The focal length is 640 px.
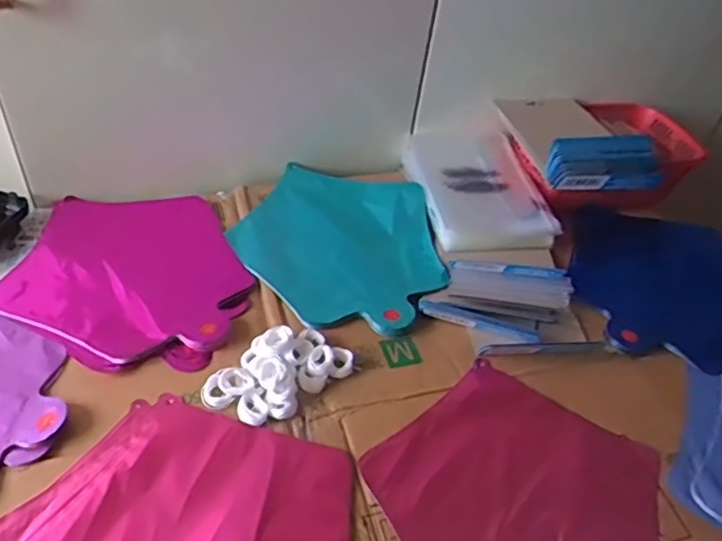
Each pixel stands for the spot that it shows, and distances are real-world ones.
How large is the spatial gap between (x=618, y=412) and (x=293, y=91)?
68.5 cm

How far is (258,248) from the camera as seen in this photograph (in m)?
0.69

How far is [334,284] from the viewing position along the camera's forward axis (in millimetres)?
659

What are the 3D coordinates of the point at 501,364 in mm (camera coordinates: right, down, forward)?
(136, 91, 630)

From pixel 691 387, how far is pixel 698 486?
0.384 feet

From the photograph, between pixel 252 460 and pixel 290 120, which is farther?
pixel 290 120

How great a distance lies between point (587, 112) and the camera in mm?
914

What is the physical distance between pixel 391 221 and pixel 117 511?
0.44m

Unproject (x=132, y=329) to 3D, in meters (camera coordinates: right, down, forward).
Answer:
(-0.217, 0.057, 0.596)

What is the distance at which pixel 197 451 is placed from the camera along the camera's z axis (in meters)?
0.51

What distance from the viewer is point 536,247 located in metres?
0.78

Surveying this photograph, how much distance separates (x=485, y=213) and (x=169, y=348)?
41.3 cm

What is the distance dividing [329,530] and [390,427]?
111 millimetres

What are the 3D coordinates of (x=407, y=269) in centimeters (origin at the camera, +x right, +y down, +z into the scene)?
(5.1, -0.1, 70.5)

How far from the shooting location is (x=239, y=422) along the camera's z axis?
21.10 inches

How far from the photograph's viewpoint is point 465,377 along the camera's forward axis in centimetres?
61.6

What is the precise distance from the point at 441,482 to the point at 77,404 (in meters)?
0.31

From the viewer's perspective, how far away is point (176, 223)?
2.338ft

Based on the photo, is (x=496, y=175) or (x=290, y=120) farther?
(x=290, y=120)

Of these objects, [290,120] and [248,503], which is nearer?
[248,503]

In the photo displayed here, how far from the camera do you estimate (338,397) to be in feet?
1.88

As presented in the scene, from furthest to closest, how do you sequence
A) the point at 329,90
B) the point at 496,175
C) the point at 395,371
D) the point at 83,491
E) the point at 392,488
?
the point at 329,90 > the point at 496,175 > the point at 395,371 > the point at 392,488 > the point at 83,491

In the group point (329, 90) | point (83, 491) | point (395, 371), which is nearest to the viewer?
point (83, 491)
